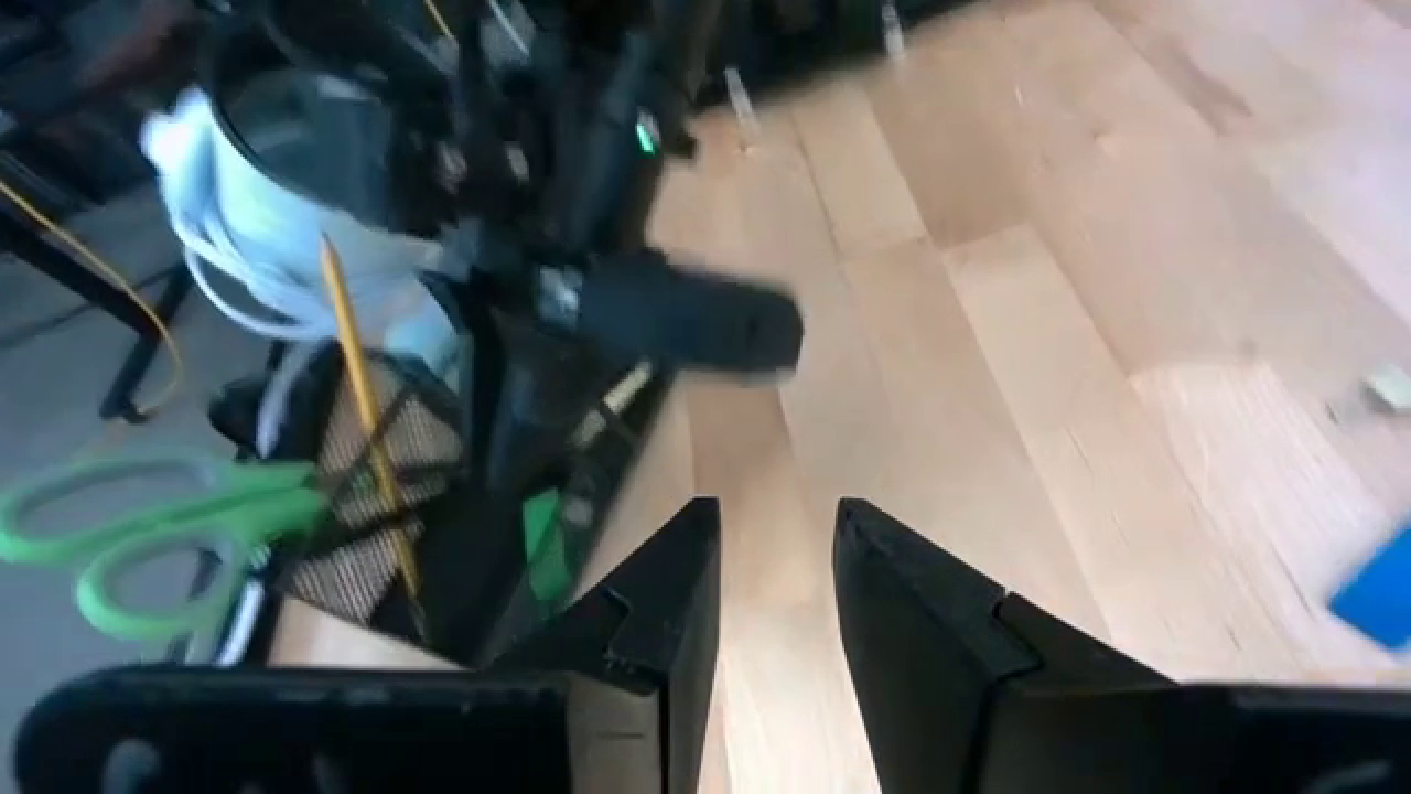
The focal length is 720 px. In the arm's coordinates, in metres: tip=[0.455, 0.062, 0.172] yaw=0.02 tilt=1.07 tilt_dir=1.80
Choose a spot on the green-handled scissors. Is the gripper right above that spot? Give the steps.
Green-handled scissors: pixel (133, 541)
Where the gripper would land: (932, 768)
Offset right in the picture ≈ -0.230 m
Offset up in the picture ≈ 0.059 m
Picture right, in the arm's axes = (cos(yaw), sin(yaw)) = (cos(0.02), sin(0.02)) = (1.000, 0.020)
Picture up, in the arm's axes = (-sin(yaw), cos(yaw)) = (-0.020, 1.000)
Move = offset right × picture right + offset up × picture up = -0.230 × (1.000, 0.020) + 0.059 × (-0.020, 1.000) = (-0.231, 0.054) m
Target = tip + move = (0.455, 0.062) + (-0.231, 0.054) = (0.224, 0.116) m
Length of the move = √((-0.231)² + 0.054²) = 0.237 m
Lined up (within 0.02 m)? 0.237 ≥ 0.02, so no
